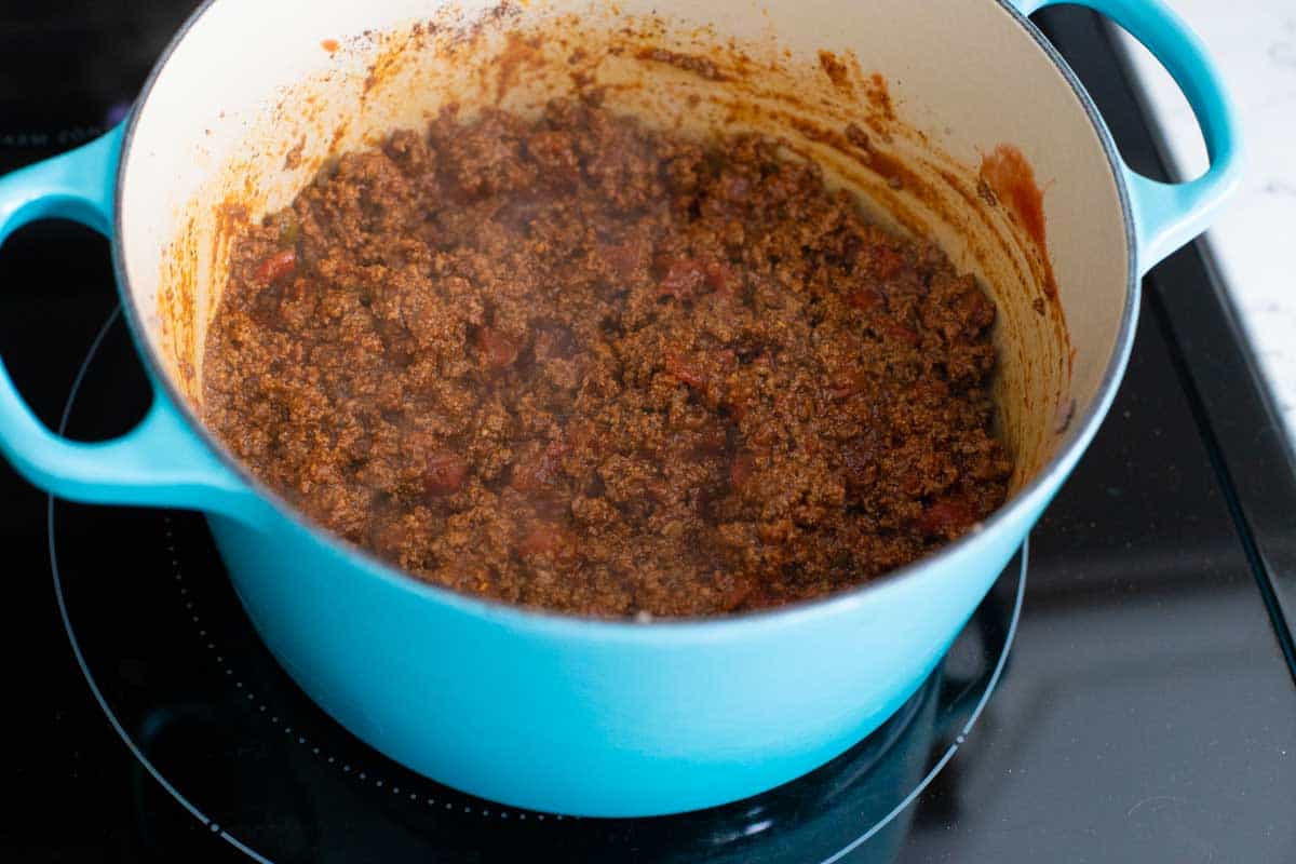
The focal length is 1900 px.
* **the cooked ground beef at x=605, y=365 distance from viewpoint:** 502 mm.
